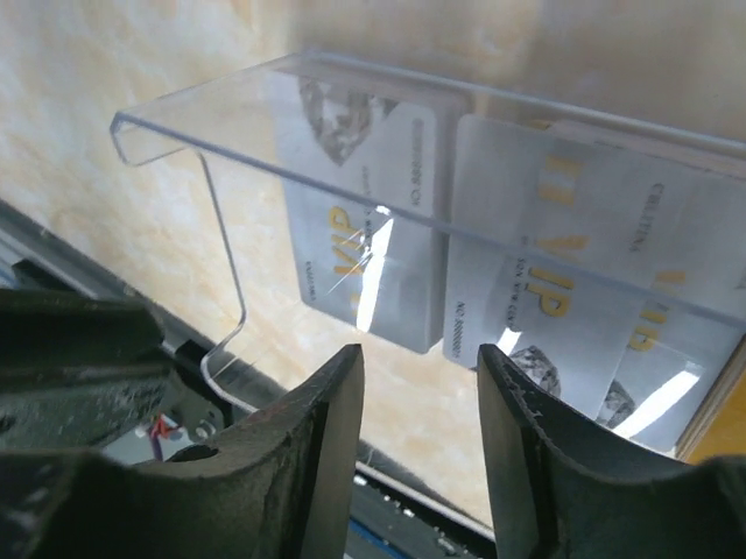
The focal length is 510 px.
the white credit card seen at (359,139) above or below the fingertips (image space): above
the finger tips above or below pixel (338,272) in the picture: below
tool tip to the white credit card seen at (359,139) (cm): 6.3
